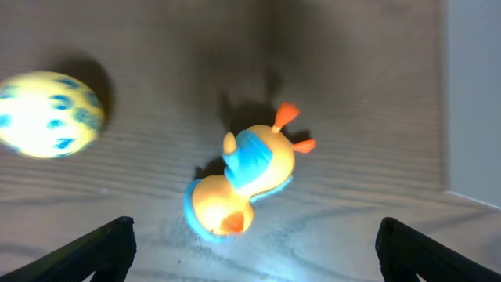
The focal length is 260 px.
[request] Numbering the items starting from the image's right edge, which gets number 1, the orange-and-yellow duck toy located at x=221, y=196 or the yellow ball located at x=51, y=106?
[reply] The orange-and-yellow duck toy.
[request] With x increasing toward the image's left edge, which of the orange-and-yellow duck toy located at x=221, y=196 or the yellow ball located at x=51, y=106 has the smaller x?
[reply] The orange-and-yellow duck toy.
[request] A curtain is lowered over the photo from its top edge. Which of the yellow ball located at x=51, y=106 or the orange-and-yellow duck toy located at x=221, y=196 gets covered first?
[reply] The yellow ball.
